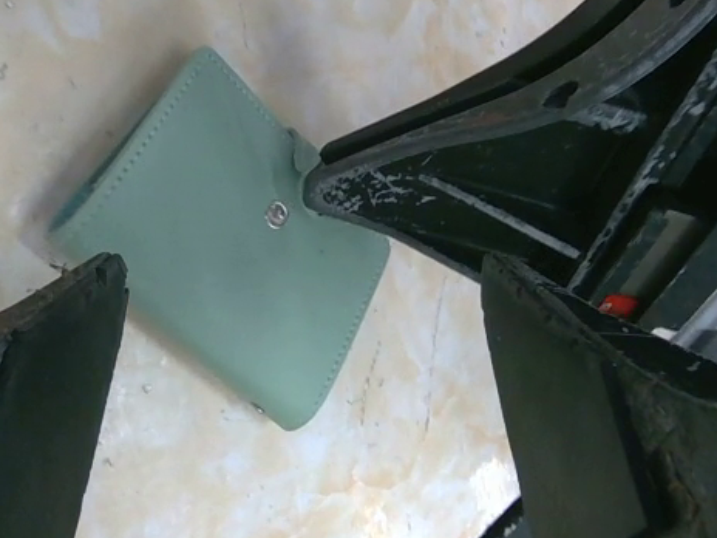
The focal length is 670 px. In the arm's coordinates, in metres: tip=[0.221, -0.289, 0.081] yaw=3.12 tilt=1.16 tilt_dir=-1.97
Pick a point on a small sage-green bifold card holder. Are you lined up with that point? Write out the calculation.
Small sage-green bifold card holder: pixel (251, 272)
Going straight down, the gripper lands at: (174, 274)
Gap right in the image ≈ 0.026 m
Gap up in the image ≈ 0.002 m
Image right, in the arm's axes = (cos(yaw), sin(yaw)) = (cos(3.12), sin(3.12)) = (-1.000, 0.022)
Image up, in the arm's axes = (-sin(yaw), cos(yaw)) = (-0.022, -1.000)
Move = gap right * image right + gap up * image up = 0.026 * (-1.000, 0.022) + 0.002 * (-0.022, -1.000) = (-0.026, -0.001) m
Target = tip + move = (0.221, -0.289) + (-0.026, -0.001) = (0.195, -0.290) m
Length of the move = sqrt((-0.026)^2 + (-0.001)^2) = 0.026 m
Lined up (within 0.02 m)? 0.026 >= 0.02, so no
